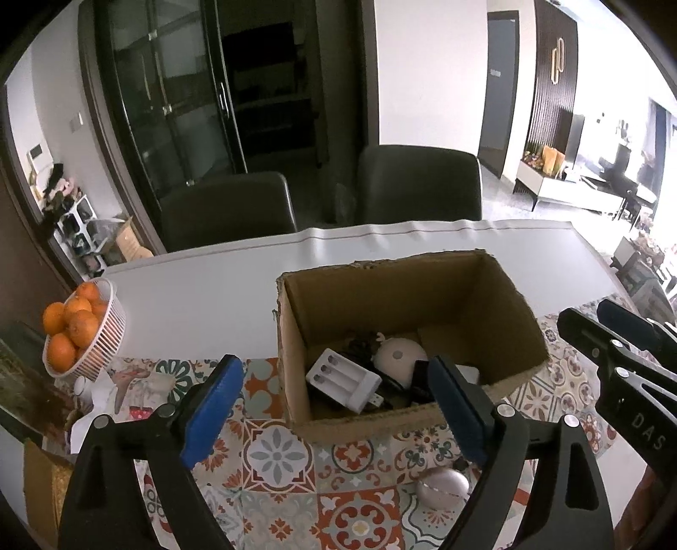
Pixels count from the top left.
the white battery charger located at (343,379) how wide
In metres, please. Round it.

I'd say 0.05 metres.

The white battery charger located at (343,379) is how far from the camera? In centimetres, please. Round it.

I'd say 28 centimetres.

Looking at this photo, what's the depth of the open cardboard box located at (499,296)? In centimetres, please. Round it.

That's 25 centimetres.

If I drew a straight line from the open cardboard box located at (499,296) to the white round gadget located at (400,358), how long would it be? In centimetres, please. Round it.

Around 14 centimetres, point to point.

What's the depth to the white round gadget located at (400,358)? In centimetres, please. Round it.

Somewhere near 30 centimetres.

